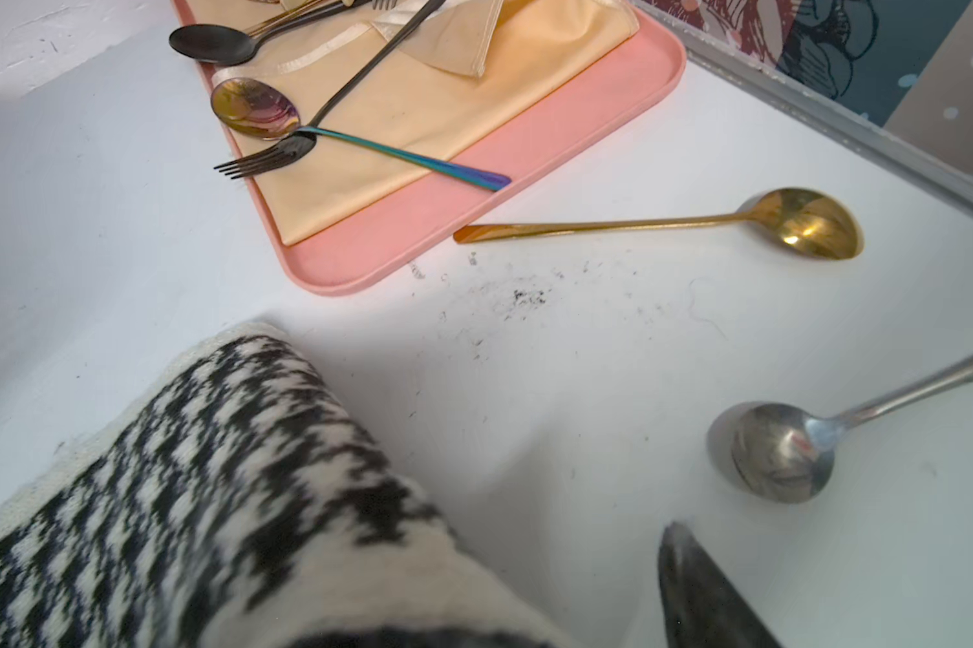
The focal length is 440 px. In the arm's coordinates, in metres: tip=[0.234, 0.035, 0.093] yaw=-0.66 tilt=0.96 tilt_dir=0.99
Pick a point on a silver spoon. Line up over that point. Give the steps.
Silver spoon: pixel (775, 453)
Spot straight below the gripper: (556, 549)
Error right in the picture ≈ 0.085 m
Error up in the picture ≈ 0.032 m
Picture right, in the arm's axes = (cos(yaw), sin(yaw)) = (cos(-0.66), sin(-0.66)) = (0.790, -0.613)
Picture up, in the arm's axes = (-sin(yaw), cos(yaw)) = (0.613, 0.790)
Move = error right × picture right + error up × picture up = 0.085 × (0.790, -0.613) + 0.032 × (0.613, 0.790) = (0.087, -0.027) m
Goal = tip + move = (0.234, 0.035) + (0.087, -0.027) = (0.321, 0.008) m
Distance to move = √(0.087² + (-0.027)²) = 0.091 m
Already lined up (within 0.02 m)? 0.091 ≥ 0.02, so no
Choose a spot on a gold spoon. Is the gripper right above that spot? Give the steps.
Gold spoon: pixel (794, 223)
Spot straight below the gripper: (556, 549)
Error right in the picture ≈ 0.120 m
Error up in the picture ≈ 0.134 m
Picture right, in the arm's axes = (cos(yaw), sin(yaw)) = (cos(-0.66), sin(-0.66)) = (0.790, -0.613)
Picture up, in the arm's axes = (-sin(yaw), cos(yaw)) = (0.613, 0.790)
Move = error right × picture right + error up × picture up = 0.120 × (0.790, -0.613) + 0.134 × (0.613, 0.790) = (0.177, 0.032) m
Goal = tip + move = (0.234, 0.035) + (0.177, 0.032) = (0.411, 0.067) m
Distance to move = √(0.177² + 0.032²) = 0.180 m
Lined up (within 0.02 m)? 0.180 ≥ 0.02, so no
